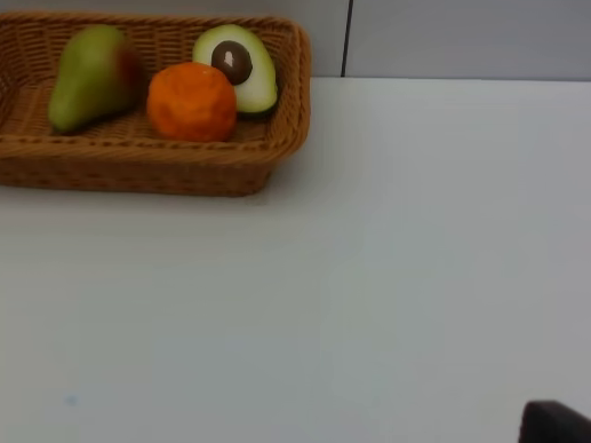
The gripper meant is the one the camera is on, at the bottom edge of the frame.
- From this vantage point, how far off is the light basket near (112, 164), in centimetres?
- 52.2 cm
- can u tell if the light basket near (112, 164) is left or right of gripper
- Left
